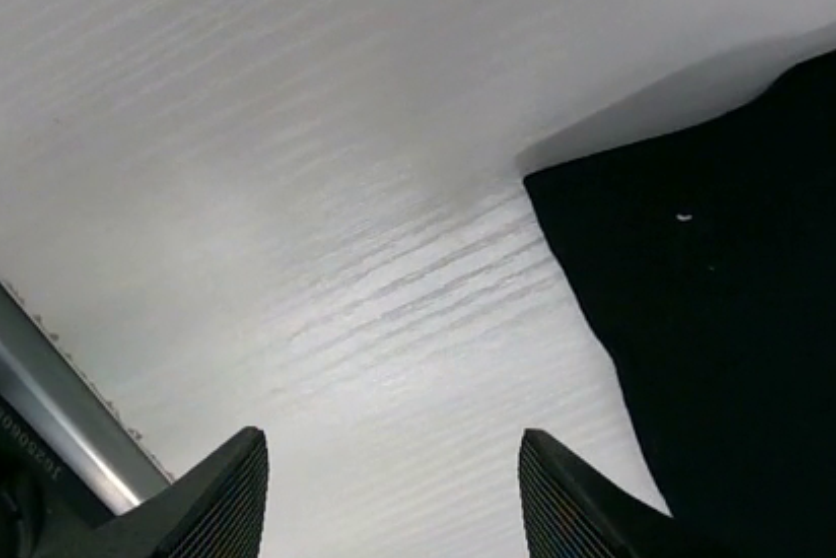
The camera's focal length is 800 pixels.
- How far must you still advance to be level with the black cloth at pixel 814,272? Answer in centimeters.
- About 5 cm along the axis.
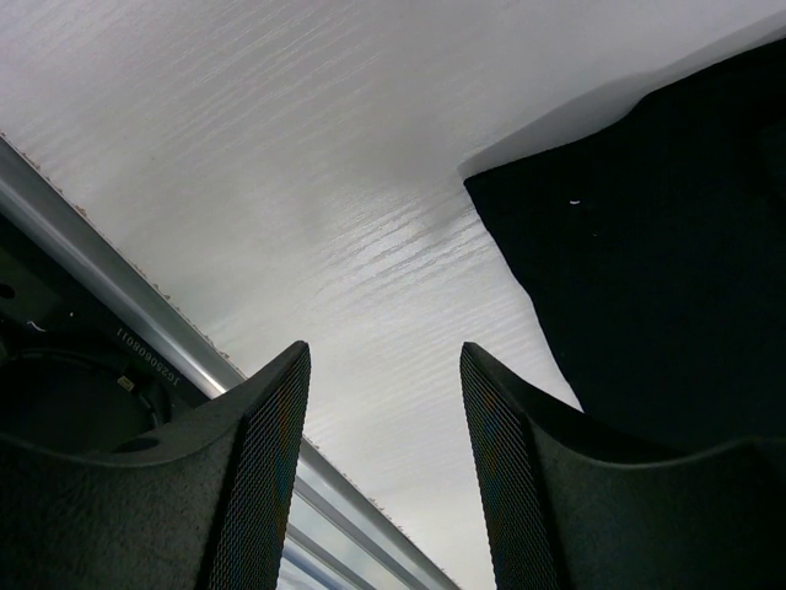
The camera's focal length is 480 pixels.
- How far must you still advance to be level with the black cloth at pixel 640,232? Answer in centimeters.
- About 4 cm along the axis.
